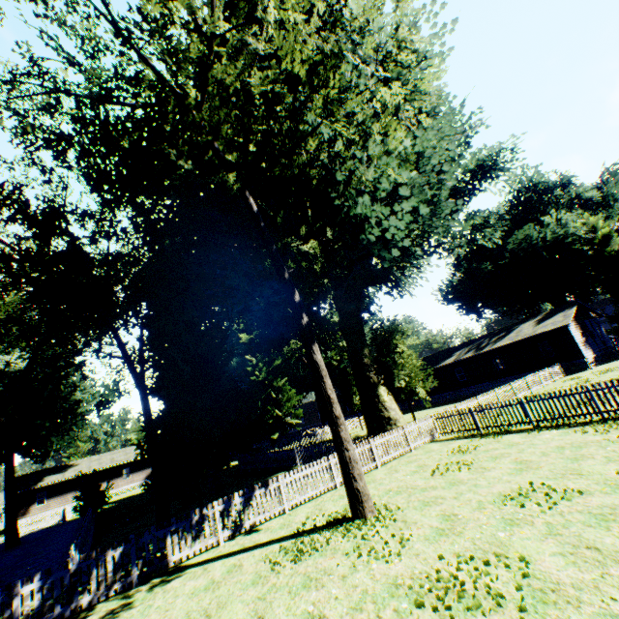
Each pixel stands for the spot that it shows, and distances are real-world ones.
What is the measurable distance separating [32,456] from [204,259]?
1813 inches

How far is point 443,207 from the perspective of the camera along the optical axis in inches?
723

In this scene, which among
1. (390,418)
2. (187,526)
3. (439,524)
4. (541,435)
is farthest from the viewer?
(390,418)

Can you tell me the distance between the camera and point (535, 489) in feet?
24.2

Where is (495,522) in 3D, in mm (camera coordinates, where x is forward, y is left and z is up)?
(6477, -3896, -4463)

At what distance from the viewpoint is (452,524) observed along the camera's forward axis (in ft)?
22.8

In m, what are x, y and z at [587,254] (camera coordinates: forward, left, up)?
(39.72, -35.68, 7.01)

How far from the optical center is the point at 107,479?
4616 cm

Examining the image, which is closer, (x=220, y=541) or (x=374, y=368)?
(x=220, y=541)

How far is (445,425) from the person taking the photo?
56.2ft

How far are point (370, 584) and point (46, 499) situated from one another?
5588cm

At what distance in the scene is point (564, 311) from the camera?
32.1 metres

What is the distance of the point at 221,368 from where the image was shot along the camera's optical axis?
27.6m

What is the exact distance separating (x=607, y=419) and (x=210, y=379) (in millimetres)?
25784

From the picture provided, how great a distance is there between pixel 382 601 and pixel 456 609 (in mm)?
1238

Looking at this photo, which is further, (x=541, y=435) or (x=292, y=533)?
(x=541, y=435)

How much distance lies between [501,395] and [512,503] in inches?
704

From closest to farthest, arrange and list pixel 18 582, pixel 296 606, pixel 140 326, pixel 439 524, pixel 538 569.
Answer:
1. pixel 538 569
2. pixel 296 606
3. pixel 439 524
4. pixel 18 582
5. pixel 140 326

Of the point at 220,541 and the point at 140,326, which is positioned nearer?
the point at 220,541

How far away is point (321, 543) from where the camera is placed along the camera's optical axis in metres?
8.04

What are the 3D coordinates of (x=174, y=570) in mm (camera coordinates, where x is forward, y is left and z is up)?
(9219, 4019, -7764)

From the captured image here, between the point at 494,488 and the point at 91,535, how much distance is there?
23.4 metres

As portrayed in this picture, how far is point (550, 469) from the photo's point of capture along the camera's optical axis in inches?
330
